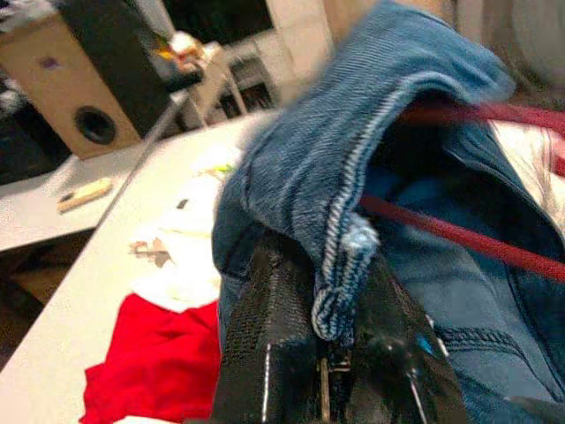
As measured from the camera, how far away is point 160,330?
1.361 feet

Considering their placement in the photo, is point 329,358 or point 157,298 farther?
point 157,298

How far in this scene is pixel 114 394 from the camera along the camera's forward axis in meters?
0.361

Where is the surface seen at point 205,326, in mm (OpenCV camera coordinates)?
(-86, 119, 378)

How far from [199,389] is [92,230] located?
491 mm

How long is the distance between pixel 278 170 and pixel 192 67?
123.8 cm

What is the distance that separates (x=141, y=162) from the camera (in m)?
0.846

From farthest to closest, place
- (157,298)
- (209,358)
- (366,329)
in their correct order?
1. (157,298)
2. (209,358)
3. (366,329)

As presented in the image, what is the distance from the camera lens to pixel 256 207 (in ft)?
0.249

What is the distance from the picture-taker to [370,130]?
6.4 centimetres

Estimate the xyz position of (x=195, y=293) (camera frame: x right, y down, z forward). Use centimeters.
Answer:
(-11.5, 10.1, 45.1)

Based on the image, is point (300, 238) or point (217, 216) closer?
point (300, 238)

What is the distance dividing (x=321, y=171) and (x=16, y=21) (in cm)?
100.6

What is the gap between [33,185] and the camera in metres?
0.938

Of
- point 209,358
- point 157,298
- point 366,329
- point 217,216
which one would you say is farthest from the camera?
point 157,298

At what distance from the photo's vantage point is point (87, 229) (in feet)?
2.284

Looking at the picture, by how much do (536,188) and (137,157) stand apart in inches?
31.90

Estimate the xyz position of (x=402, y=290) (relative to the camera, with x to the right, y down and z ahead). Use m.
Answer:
(0.020, 0.013, 0.063)

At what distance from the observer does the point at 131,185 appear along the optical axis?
77.7 centimetres

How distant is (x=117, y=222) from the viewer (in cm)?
68.0

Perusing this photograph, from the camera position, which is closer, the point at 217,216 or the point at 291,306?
the point at 291,306

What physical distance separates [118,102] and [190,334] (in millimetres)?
702

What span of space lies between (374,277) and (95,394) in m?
0.414
